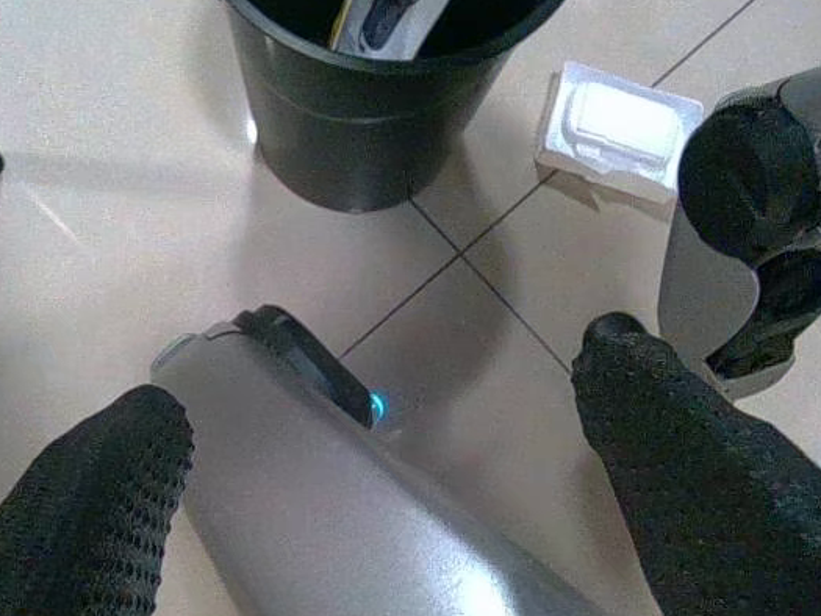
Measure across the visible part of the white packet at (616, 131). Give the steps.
Physical size ≈ 11.4 cm
Edges: (600, 185), (633, 82)
Size in pixels = √((633 - 600)² + (185 - 82)²) = 108 px
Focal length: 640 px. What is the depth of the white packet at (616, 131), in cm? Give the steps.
Distance = focal length · physical size / size in pixels = 640 · 11.4 / 108 = 67.6 cm
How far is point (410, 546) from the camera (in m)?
0.132
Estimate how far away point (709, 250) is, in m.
0.371
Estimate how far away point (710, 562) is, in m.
0.068
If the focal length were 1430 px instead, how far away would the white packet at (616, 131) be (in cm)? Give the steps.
Distance = focal length · physical size / size in pixels = 1430 · 11.4 / 108 = 150.9 cm
